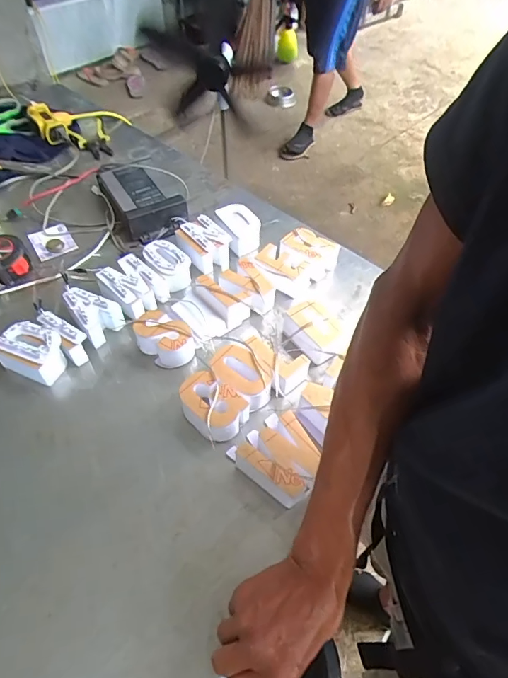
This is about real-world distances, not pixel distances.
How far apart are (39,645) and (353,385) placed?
40.3 cm

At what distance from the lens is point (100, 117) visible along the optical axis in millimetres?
997

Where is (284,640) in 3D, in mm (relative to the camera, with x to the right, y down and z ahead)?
(24, 238, 348)

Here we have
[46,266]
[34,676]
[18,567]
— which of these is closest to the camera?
[34,676]

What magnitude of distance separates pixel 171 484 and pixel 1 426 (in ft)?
0.78

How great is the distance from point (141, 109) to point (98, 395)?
2.10 metres

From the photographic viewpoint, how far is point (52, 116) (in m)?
0.94

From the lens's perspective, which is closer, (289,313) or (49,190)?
(289,313)

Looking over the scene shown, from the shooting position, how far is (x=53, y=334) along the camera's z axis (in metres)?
0.60

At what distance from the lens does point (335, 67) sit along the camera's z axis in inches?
90.68

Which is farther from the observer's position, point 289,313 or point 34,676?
point 289,313

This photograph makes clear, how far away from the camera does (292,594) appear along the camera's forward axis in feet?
1.19

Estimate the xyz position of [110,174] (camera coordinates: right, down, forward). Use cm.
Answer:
(-27.5, -31.4, 83.9)

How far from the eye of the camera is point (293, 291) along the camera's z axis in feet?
2.40

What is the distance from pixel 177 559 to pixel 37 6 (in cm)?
249.4

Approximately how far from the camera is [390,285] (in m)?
0.37

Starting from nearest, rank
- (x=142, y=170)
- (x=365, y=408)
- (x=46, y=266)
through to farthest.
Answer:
(x=365, y=408)
(x=46, y=266)
(x=142, y=170)

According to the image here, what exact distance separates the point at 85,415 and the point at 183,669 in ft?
1.02

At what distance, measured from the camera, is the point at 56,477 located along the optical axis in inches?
20.82

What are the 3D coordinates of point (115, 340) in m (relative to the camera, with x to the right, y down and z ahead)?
(-0.212, 0.002, 0.675)

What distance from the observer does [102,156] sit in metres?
0.95

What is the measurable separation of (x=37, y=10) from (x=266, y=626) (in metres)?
2.62
